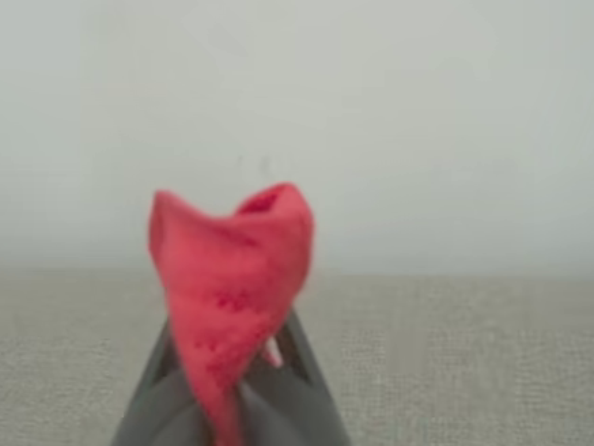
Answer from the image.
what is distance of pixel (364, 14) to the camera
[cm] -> Pixel (364, 14) has a depth from the camera of 45.5 cm.
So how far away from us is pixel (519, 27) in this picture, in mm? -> From the viewpoint of this photo, pixel (519, 27) is 447 mm away.
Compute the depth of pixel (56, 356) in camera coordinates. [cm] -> The distance between the lens and pixel (56, 356) is 33.2 cm.
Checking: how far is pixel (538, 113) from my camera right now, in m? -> From where the picture was taken, pixel (538, 113) is about 0.475 m away.
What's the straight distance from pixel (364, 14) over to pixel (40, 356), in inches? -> The real-world distance between pixel (364, 14) and pixel (40, 356) is approximately 11.8 in.
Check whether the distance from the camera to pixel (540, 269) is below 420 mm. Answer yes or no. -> No
